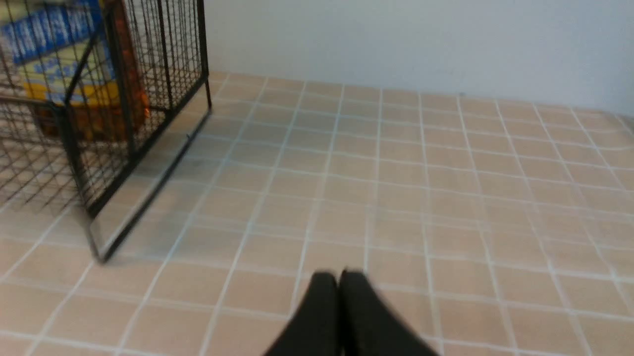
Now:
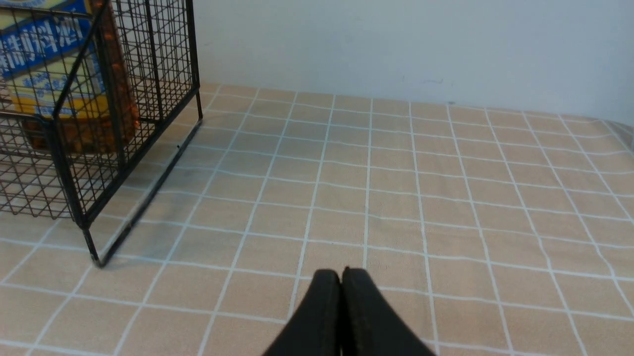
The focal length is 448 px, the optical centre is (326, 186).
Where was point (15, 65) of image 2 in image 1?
[25, 51]
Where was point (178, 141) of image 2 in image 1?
[187, 130]
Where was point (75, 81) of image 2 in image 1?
[86, 67]
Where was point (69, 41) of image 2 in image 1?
[80, 27]
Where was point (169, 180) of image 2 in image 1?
[178, 170]
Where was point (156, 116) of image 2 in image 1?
[166, 104]
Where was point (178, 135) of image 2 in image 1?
[187, 124]
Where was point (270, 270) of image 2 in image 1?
[277, 261]
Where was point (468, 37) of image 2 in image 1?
[480, 28]
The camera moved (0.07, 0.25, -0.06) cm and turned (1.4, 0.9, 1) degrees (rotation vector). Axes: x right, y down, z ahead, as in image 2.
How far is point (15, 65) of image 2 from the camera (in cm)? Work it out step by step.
In image 1: (25, 51)
Lens distortion: small
Without the rotation = (25, 51) rotated by (-1.4, -0.9, -1) degrees = (15, 67)
Parallax in y = 67 - 65 = 2 px, too small to triangulate
Depth ~ 31.3 cm
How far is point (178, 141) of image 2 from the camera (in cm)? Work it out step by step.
In image 1: (187, 130)
Lens distortion: small
Without the rotation = (187, 130) rotated by (-1.4, -0.9, -1) degrees = (179, 143)
Parallax in y = 143 - 141 = 2 px, too small to triangulate
Depth ~ 46.5 cm
